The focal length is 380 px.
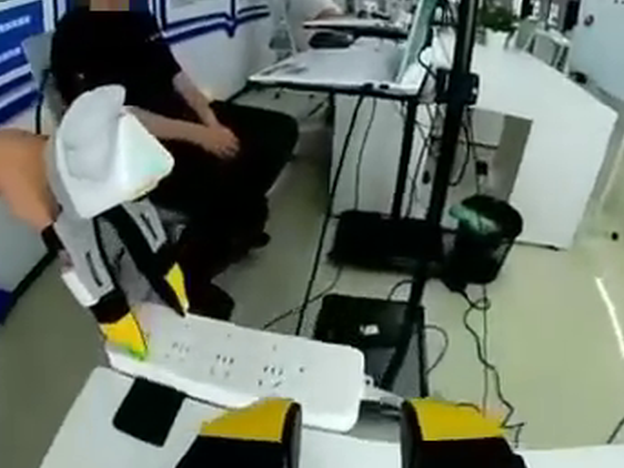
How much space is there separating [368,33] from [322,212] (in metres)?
1.05

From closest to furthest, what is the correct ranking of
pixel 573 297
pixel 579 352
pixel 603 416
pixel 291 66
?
pixel 291 66
pixel 603 416
pixel 579 352
pixel 573 297

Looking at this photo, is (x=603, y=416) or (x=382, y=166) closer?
(x=603, y=416)

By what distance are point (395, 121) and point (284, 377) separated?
4.518 feet

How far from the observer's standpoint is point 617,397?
0.94m

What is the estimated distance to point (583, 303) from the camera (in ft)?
4.34

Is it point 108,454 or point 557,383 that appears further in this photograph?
point 557,383

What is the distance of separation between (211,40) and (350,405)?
116.28 inches

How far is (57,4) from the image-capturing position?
3.732 ft

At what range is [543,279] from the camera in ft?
4.76

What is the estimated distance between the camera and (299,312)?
1.33m

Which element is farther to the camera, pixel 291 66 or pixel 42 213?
pixel 291 66

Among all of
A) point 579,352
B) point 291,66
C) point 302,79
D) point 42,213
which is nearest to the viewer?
point 42,213

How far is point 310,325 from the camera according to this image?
1.29 meters

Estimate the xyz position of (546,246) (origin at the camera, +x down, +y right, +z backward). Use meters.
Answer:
(0.067, 1.148, -1.632)

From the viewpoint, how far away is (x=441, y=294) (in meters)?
1.40

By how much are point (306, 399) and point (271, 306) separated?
3.601 ft

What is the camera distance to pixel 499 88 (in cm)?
134.9

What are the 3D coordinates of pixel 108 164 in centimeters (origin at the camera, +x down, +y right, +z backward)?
(-4.0, -12.2, -20.3)

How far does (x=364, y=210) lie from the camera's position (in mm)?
1776

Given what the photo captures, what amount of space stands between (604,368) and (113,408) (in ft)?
4.95

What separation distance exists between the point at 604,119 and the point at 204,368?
5.547ft

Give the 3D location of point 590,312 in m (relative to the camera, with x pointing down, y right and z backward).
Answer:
(0.340, 1.162, -1.281)
